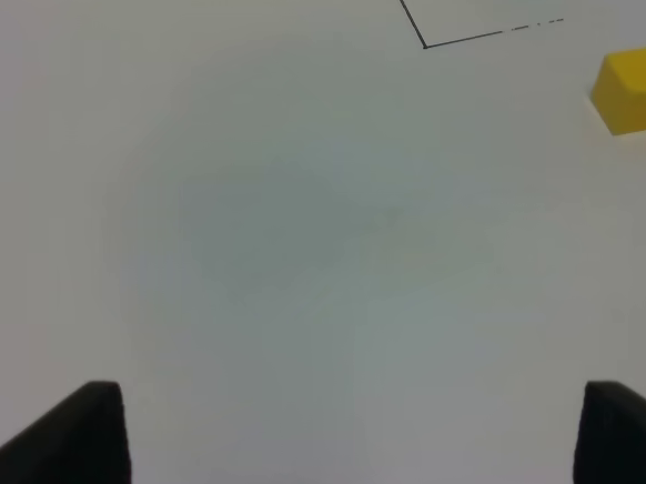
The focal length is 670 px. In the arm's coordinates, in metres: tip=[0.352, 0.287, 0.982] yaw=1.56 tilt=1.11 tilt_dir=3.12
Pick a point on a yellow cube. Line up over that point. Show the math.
Yellow cube: at (638, 90)
Where the gripper would land: below the picture
Gap right in the picture: about 0.197 m
Gap up in the picture: about 0.300 m
Picture right, in the arm's axes = (cos(yaw), sin(yaw)) = (cos(1.56), sin(1.56)) = (0.011, 1.000)
Picture up, in the arm's axes = (-sin(yaw), cos(yaw)) = (-1.000, 0.011)
Move = gap right * picture right + gap up * picture up = 0.197 * (0.011, 1.000) + 0.300 * (-1.000, 0.011) = (-0.298, 0.200) m
Goal = tip + move = (0.352, 0.287) + (-0.298, 0.200) = (0.054, 0.487) m
Length of the move = sqrt((-0.298)^2 + 0.200^2) = 0.359 m
Lined up before the move (within 0.02 m)? 0.359 >= 0.02, so no
